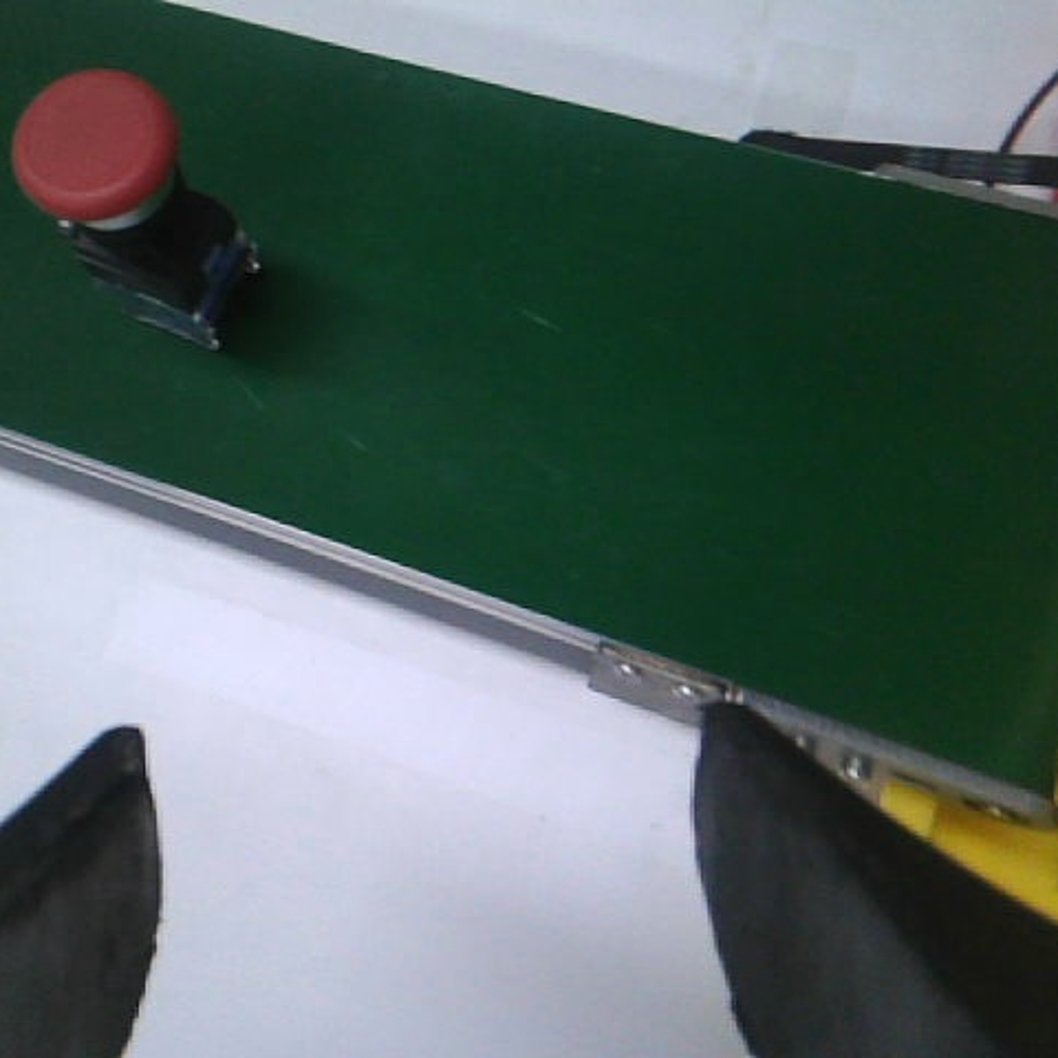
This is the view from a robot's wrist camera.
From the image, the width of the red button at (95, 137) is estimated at 35 mm.
